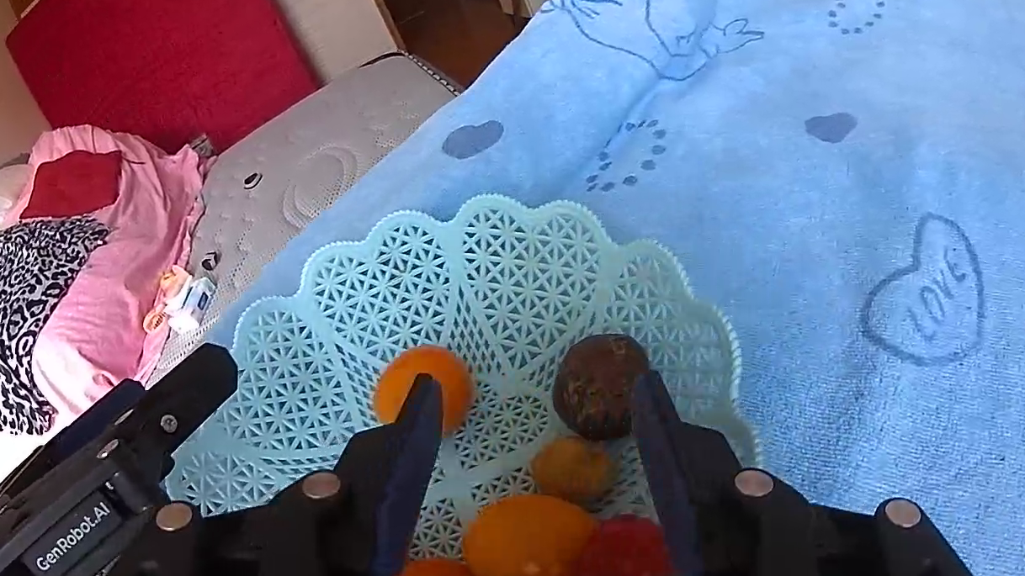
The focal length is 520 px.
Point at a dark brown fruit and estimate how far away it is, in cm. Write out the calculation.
Position in the image: (591, 394)
Edge pixels: (584, 437), (613, 333)
Span in the image = √((613 − 584)² + (437 − 333)²) = 108 px
Physical span ≈ 3.8 cm
Distance from the camera = focal length × physical span ÷ span in the image = 520 × 3.8 ÷ 108 = 18.3 cm
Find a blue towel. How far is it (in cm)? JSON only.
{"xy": [894, 166], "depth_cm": 22.0}
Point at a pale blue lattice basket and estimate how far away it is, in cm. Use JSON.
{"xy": [501, 284], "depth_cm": 22.8}
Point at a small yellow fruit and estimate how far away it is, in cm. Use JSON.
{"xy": [576, 470], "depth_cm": 16.2}
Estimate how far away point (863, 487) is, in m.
0.14
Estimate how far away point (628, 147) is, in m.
0.30
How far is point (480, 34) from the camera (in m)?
3.33
